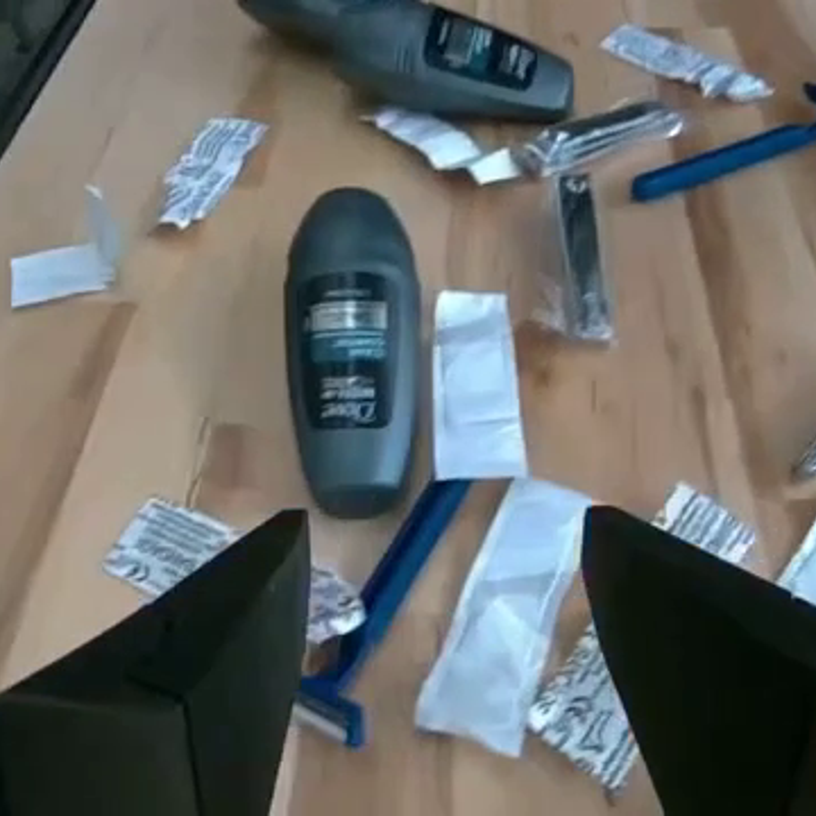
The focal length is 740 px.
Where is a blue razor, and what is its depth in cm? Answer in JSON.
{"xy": [397, 579], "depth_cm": 21.2}
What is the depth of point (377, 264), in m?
0.240
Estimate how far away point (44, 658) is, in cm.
21.1
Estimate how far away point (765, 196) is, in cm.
30.7
